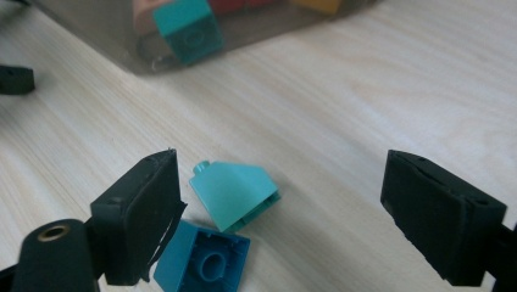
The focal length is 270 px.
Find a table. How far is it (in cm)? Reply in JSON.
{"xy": [379, 91], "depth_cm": 15.8}
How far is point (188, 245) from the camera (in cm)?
12.2
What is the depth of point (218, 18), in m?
0.150
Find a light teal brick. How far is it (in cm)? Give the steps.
Pixel: (235, 194)
Opposite edges: (205, 206), (260, 166)
Apparent span = √((260 − 205)² + (206 − 166)²) = 68 px
Real span ≈ 3.1 cm
Distance = focal length × real span / apparent span = 270 × 3.1 / 68 = 12.3 cm
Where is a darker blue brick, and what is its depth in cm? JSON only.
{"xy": [203, 260], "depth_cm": 12.1}
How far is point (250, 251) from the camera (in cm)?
14.1
